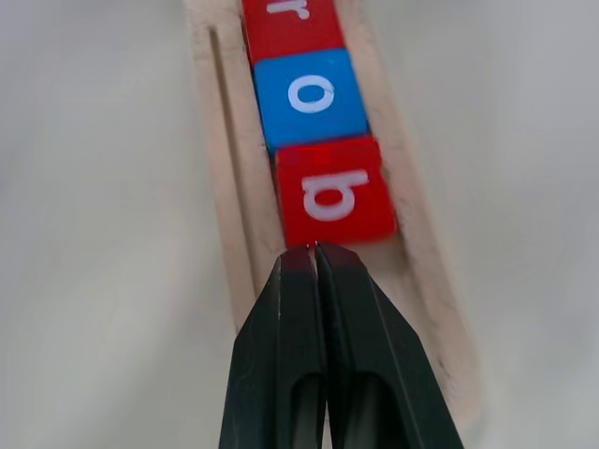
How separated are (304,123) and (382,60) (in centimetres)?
4.2

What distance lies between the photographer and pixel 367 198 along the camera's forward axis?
3.99 inches

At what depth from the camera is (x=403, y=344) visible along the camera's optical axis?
2.48 inches

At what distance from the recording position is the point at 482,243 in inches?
4.29

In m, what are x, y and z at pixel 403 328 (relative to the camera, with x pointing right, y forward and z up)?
(0.020, 0.066, -0.019)

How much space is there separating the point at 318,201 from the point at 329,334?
0.145ft

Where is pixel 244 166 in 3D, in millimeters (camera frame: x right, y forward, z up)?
(-15, 113, 18)

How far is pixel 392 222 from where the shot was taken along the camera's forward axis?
0.100 metres

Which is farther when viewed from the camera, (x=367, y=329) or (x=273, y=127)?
(x=273, y=127)

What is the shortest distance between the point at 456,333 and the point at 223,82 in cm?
10.6

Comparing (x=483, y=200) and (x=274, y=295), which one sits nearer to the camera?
(x=274, y=295)

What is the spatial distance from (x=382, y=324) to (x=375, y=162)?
0.174 ft

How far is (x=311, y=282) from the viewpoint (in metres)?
0.074

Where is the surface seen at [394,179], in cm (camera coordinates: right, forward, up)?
(3.0, 11.0, 1.4)

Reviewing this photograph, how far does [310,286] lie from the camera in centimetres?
7.2

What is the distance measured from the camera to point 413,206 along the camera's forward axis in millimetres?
111

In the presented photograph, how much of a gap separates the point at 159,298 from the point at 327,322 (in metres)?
0.066

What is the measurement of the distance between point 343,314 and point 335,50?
9.1 centimetres

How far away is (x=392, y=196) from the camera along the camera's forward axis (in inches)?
4.26

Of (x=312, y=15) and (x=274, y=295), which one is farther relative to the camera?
(x=312, y=15)

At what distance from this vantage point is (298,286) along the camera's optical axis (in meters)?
0.072
